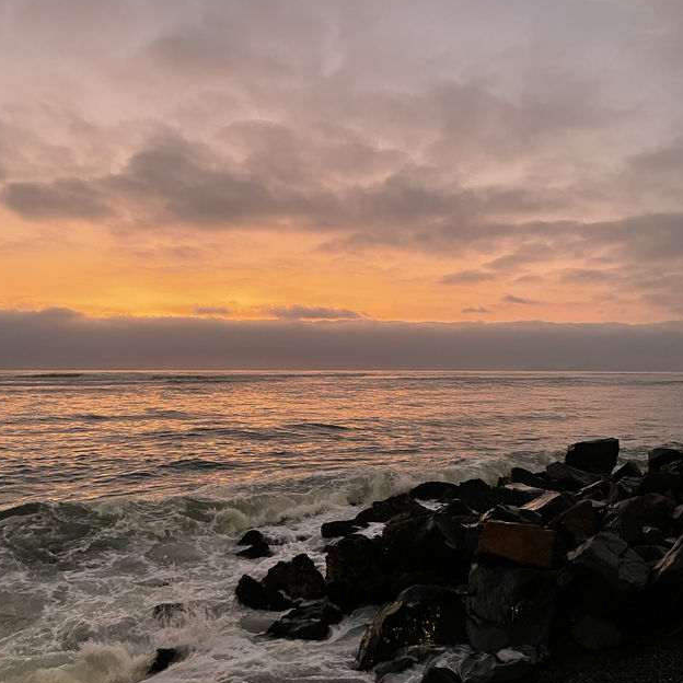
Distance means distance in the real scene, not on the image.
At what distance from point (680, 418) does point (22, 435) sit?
46.6 meters

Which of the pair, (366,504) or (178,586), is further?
(366,504)

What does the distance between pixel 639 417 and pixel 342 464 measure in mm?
31498

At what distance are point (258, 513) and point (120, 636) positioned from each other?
671 centimetres

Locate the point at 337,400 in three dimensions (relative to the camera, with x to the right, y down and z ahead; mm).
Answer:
(-466, 7018, 60724)

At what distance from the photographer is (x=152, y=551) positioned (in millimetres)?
12123

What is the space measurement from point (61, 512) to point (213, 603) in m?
6.90

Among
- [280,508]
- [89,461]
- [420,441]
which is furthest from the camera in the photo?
[420,441]

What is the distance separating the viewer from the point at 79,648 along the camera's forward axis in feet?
26.1

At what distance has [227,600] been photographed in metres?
9.39

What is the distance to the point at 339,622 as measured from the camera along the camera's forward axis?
828cm

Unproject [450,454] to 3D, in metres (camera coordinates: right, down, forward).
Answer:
(5.21, 5.45, 24.52)

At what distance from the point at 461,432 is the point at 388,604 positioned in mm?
25799

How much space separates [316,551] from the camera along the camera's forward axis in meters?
11.9

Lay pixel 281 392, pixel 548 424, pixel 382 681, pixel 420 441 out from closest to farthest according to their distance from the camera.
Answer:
pixel 382 681, pixel 420 441, pixel 548 424, pixel 281 392

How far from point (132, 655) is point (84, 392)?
6568 cm

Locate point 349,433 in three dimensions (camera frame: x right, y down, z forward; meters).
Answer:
(0.51, 5.80, 31.91)

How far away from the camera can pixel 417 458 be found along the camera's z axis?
23.7 meters

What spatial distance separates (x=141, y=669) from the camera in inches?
291

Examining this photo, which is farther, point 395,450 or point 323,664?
point 395,450

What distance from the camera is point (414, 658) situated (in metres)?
6.60

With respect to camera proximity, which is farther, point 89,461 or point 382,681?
point 89,461

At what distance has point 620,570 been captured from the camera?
6.57m
